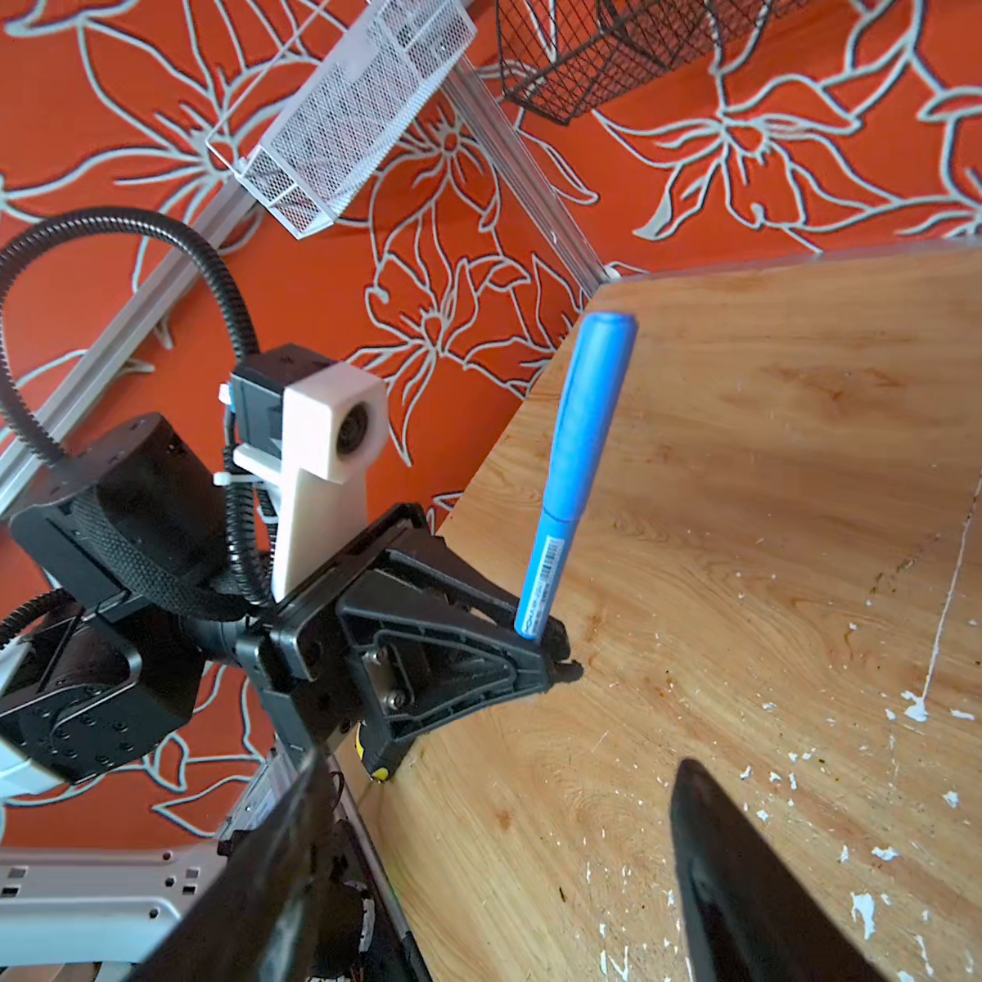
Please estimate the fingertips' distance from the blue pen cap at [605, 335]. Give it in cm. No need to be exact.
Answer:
9cm
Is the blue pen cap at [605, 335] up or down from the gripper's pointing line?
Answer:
up
